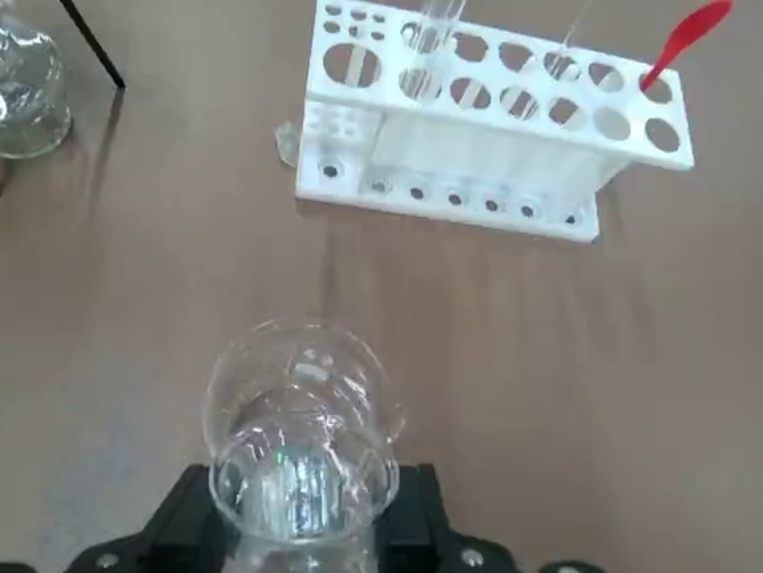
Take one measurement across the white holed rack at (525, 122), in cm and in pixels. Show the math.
Real size ~ 22.1 cm
Edge pixels: (306, 96), (693, 156)
Size in pixels = sqrt((693 - 306)**2 + (156 - 96)**2) = 392 px
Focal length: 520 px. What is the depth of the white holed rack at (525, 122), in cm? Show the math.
Distance = focal length * real size / size in pixels = 520 * 22.1 / 392 = 29.3 cm
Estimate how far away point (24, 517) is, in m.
0.262
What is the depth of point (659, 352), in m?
0.356
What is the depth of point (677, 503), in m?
0.322
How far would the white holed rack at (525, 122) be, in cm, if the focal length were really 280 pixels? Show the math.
Distance = focal length * real size / size in pixels = 280 * 22.1 / 392 = 15.8 cm
